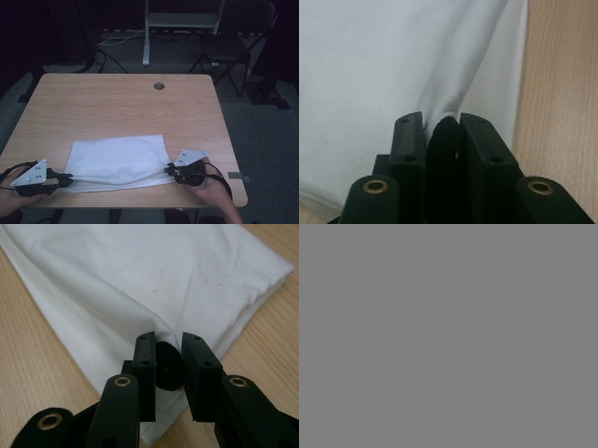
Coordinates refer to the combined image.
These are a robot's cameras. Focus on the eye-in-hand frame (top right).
Question: How far from the camera would you say the cloth at (326, 51) is (cm)? Tell me briefly.
Answer: The cloth at (326, 51) is at a depth of 16.9 cm.

Question: Would you say the surface at (345, 118) is behind the surface at (483, 130), depth-wise, from the camera's view? (Y/N)
Answer: Y

Question: Is the surface at (347, 93) more in the foreground than the surface at (436, 11)? (Y/N)
Answer: Y

Question: Nearer to camera: the surface at (465, 158), or the surface at (472, 75)? Use a full sentence.
Answer: Between the surface at (465, 158) and the surface at (472, 75), the one that comes first in depth is the surface at (465, 158).

Question: Estimate, in the real 3D scene, the distance from the cloth at (326, 51) to the surface at (347, 93). (Unit: cm) Use a full sentence.
Answer: The vector from the cloth at (326, 51) to the surface at (347, 93) has a length of 3.4 cm.

Question: I'd like the distance from the camera to the surface at (443, 56). (Unit: cm) Use a full sentence.
Answer: The distance from the camera to the surface at (443, 56) is 16.7 cm.

Question: Between the surface at (465, 158) and the surface at (436, 11), what's the distance (cm)? Use a full sentence.
Answer: As the crow flies, the surface at (465, 158) to the surface at (436, 11) is 12.5 cm.

